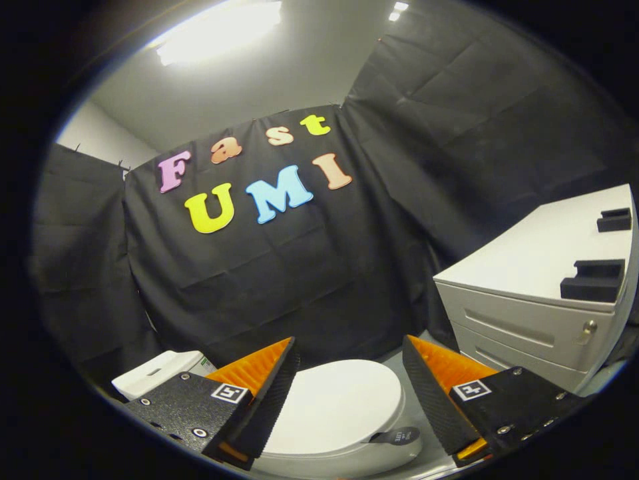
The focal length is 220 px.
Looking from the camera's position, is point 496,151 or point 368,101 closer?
point 496,151

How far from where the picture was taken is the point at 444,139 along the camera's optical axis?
805mm

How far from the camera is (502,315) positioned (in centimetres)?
21.2

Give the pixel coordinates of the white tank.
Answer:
(155, 373)

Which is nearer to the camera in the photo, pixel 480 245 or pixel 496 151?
pixel 496 151

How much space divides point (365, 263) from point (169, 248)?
1.199 m

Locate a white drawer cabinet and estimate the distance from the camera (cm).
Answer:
[520,319], 17.1 cm

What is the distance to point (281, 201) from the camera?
1336 mm

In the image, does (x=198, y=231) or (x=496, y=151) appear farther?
(x=198, y=231)

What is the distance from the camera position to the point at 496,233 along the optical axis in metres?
0.690

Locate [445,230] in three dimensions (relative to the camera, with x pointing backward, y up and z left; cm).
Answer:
(-93.8, 6.1, -61.2)

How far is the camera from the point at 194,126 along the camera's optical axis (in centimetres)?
183.0

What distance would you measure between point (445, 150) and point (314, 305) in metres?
1.135

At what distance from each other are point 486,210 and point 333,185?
92.9 cm

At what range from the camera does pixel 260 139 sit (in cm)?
146.1

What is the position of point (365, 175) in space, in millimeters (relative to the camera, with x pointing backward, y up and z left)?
(-1344, 485, -290)

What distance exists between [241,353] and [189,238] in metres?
0.811

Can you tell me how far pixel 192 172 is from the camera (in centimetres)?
132.8

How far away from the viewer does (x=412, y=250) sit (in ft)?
3.901
